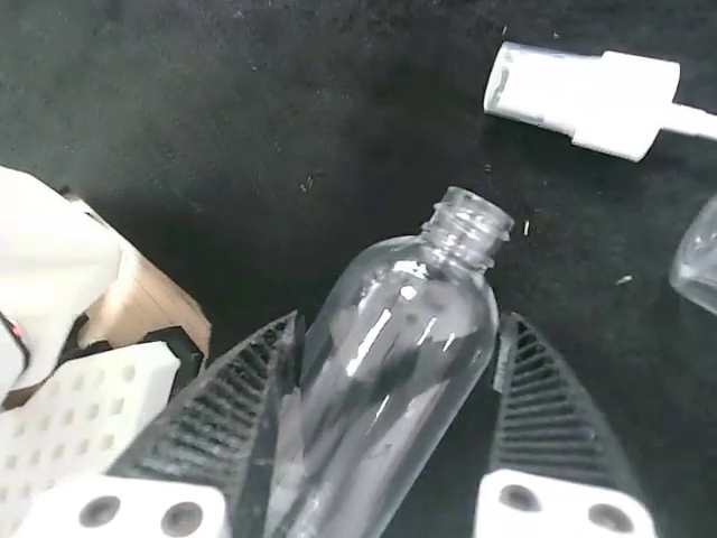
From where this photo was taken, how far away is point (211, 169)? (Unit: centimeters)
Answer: 16.9 centimeters
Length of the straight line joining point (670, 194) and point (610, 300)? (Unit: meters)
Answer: 0.033 meters
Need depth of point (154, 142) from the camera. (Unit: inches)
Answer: 6.9 inches
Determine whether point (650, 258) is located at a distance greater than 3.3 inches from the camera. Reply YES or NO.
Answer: YES
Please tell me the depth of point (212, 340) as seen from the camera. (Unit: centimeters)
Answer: 17.0 centimeters
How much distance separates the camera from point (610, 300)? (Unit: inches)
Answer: 5.6 inches
